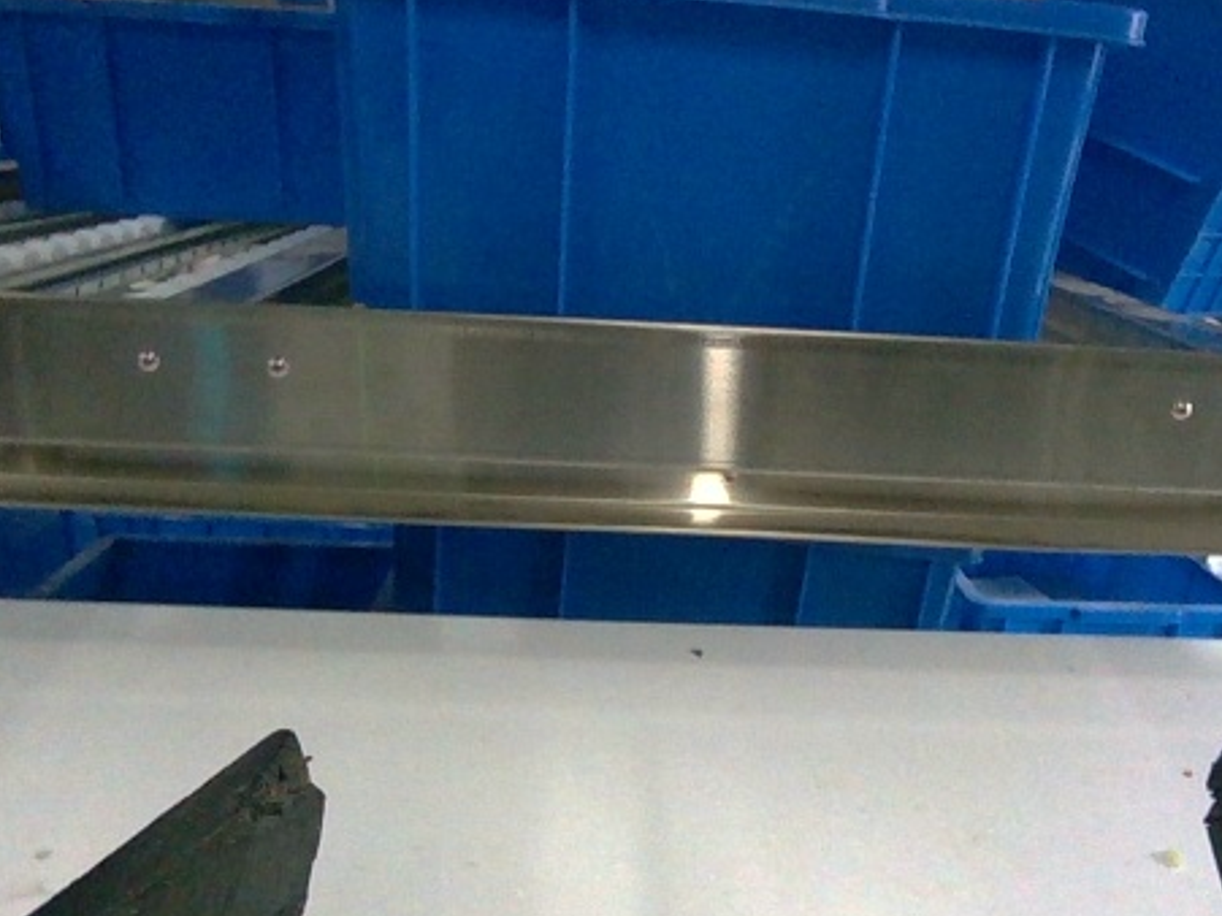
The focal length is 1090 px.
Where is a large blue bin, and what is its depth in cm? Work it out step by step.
Position in the image: (139, 109)
Edge pixels: (149, 213), (161, 5)
Apparent span = √((161 - 149)² + (213 - 5)²) = 208 px
Physical span ≈ 16.6 cm
Distance from the camera = focal length × physical span / apparent span = 1090 × 16.6 / 208 = 87.0 cm
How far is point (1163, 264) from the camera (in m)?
0.747
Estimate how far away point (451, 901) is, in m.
0.418
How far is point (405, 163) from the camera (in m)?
0.462
